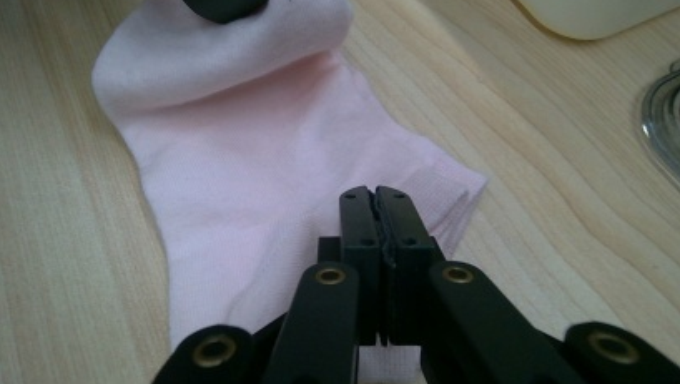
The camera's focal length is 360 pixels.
Is point (54, 200) less than 23 cm away from where the picture was taken?
Yes
Please determine whether point (645, 110) is closer to the camera than point (364, 173).
No
Along the viewing direction, how far away is point (34, 190)? Report lengths in cm. Digits only.
11.8
I need to know: is point (476, 45) nearer the camera than point (49, 298) is?
No
How far away does point (551, 250) sit from the point where this was shot? Report lengths in cm. Digits only.
12.3
